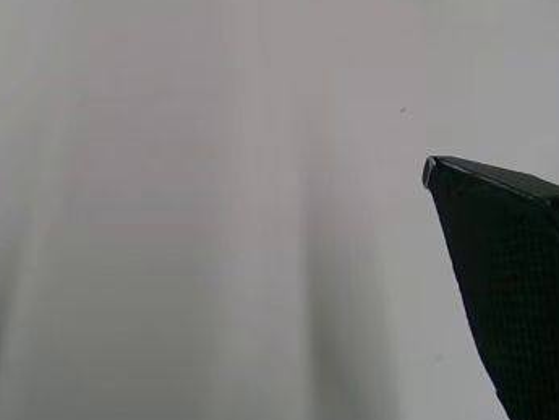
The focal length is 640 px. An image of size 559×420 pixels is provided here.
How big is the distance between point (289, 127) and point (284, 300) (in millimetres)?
52

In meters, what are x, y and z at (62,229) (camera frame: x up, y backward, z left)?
(-0.005, -0.160, 0.056)

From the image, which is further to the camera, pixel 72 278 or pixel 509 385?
pixel 72 278

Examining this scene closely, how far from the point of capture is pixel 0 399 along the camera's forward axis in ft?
0.434

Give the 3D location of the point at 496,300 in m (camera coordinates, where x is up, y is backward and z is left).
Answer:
(-0.011, -0.089, -0.027)

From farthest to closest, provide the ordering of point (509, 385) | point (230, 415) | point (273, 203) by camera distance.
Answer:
point (273, 203) > point (230, 415) > point (509, 385)

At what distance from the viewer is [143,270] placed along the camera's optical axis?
0.156 m

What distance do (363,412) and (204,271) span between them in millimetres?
47

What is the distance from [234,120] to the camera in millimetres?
181

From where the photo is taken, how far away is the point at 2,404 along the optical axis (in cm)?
13.1

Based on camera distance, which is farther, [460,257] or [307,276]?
[307,276]

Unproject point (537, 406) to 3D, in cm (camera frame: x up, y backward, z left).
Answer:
(-2.2, -8.1, -2.9)

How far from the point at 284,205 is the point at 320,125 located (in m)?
0.028

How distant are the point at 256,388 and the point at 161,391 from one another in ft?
0.068

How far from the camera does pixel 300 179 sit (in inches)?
6.73

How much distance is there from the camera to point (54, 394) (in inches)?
5.33

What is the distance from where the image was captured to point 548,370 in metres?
0.078

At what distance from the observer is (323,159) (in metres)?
0.174

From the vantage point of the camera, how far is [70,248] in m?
0.157

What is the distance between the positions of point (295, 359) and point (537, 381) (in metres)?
0.072

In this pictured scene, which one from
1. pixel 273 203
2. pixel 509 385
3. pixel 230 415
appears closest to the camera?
pixel 509 385
